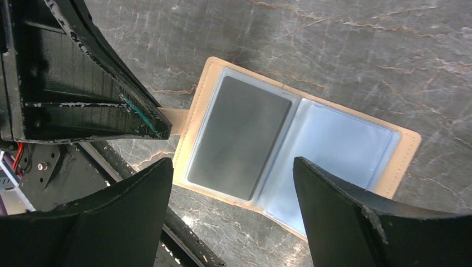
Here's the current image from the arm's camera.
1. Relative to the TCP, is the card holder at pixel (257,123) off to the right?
Yes
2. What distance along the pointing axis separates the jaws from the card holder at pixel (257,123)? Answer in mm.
~41 millimetres
